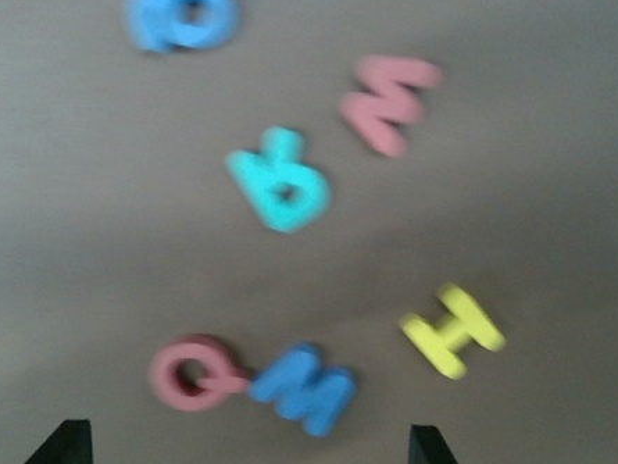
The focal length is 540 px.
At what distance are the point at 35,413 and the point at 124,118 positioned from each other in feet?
0.446

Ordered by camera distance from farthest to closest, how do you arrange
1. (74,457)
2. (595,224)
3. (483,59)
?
(595,224) > (483,59) > (74,457)

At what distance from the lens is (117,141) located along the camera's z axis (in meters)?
0.203

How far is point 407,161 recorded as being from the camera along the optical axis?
0.213 metres

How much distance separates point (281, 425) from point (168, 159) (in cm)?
12.7

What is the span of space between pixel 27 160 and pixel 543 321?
22.3 centimetres

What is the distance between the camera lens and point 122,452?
0.237 metres

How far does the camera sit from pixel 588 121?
21.4 centimetres

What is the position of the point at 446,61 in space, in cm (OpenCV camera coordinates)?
(5.1, -6.3, 20.4)

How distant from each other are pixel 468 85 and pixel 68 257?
0.559 ft

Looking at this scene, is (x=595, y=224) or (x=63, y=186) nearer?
(x=63, y=186)

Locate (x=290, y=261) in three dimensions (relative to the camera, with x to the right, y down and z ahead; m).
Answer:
(-0.008, 0.012, 0.220)

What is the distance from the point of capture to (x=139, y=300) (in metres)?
0.219

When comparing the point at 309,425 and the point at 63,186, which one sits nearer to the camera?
the point at 63,186

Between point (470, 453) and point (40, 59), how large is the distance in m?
0.247

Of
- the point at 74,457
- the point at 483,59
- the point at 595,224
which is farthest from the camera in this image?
the point at 595,224

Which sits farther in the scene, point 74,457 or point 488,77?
point 488,77

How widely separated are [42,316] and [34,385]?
1.31 inches

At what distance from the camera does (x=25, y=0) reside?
18.8 cm

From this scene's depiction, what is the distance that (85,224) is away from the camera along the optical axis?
0.688ft

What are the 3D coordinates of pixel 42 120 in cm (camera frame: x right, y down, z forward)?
(-10.0, -4.2, 19.9)

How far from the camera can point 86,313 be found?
0.219 m

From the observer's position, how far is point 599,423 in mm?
251
